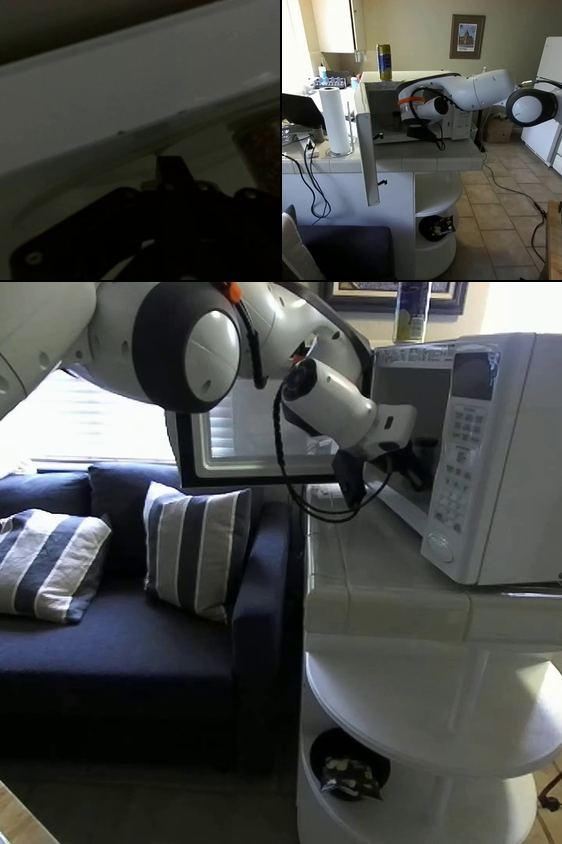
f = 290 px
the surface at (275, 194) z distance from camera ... 17.9 cm.
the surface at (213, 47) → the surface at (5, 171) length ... 8.7 cm.
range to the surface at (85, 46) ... 10.5 cm.
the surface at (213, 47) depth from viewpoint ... 11.1 cm.
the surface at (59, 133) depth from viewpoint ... 9.5 cm.
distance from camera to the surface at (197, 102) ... 10.5 cm.
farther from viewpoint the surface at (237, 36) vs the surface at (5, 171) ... The surface at (237, 36).
